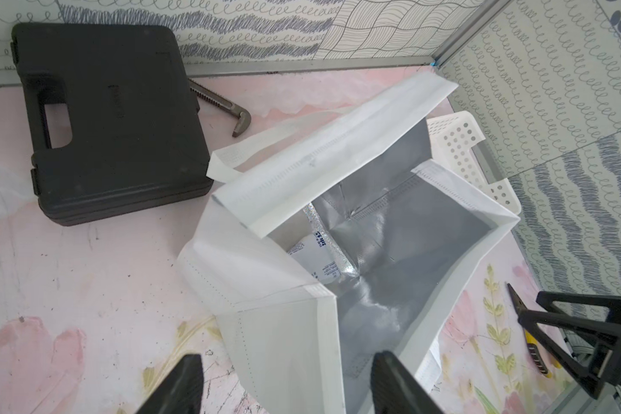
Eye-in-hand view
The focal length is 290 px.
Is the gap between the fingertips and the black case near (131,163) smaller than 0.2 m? no
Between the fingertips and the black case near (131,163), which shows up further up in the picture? the black case near (131,163)
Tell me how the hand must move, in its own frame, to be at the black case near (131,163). left 0.182 m, down 0.023 m, forward 0.261 m
